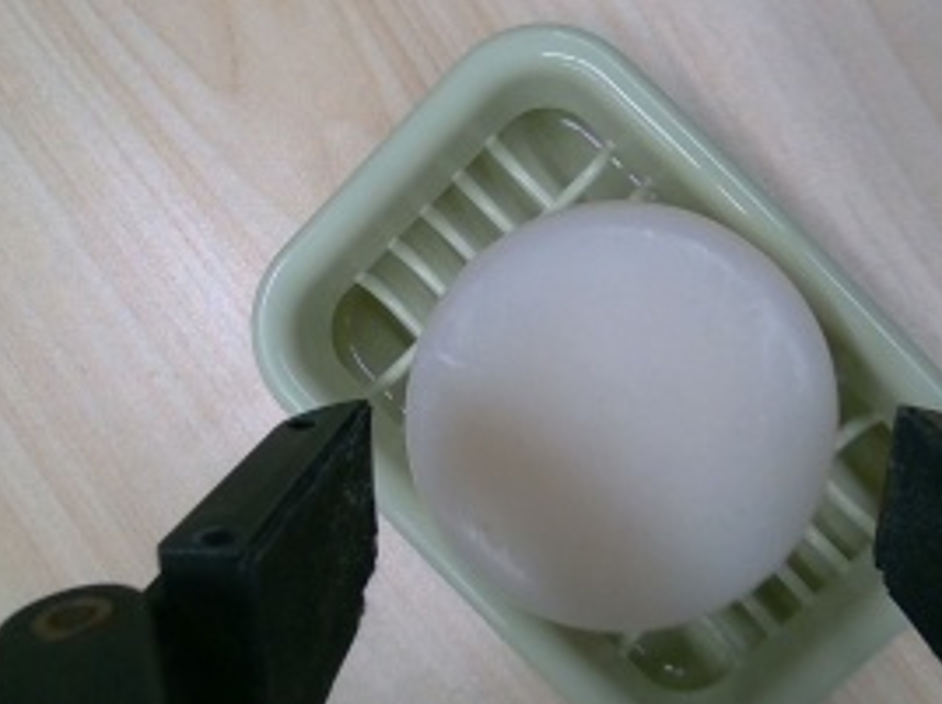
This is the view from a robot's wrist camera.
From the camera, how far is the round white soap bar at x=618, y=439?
Somewhere near 11 cm.
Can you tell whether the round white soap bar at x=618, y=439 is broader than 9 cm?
no
